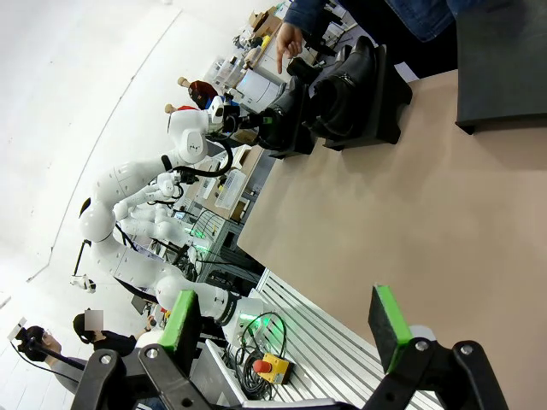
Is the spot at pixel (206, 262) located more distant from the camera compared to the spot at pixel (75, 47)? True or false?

False.

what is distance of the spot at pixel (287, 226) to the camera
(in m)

The spot at pixel (287, 226) sits about 0.93m away.

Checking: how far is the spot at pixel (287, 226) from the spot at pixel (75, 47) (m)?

Around 3.87m.

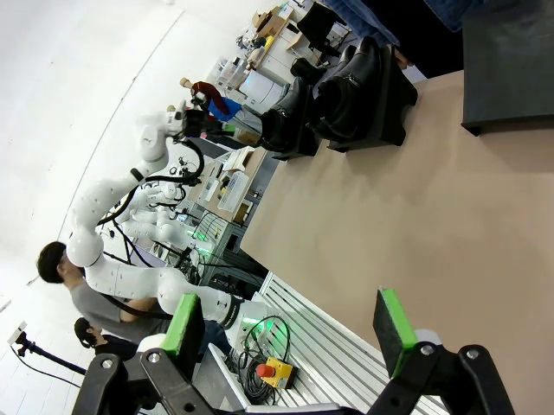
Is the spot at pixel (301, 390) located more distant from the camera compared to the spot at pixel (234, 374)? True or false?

False.

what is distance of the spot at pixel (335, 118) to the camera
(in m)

The spot at pixel (335, 118) sits about 0.66m away.

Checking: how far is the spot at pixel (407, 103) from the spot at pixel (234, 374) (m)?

Around 1.06m.

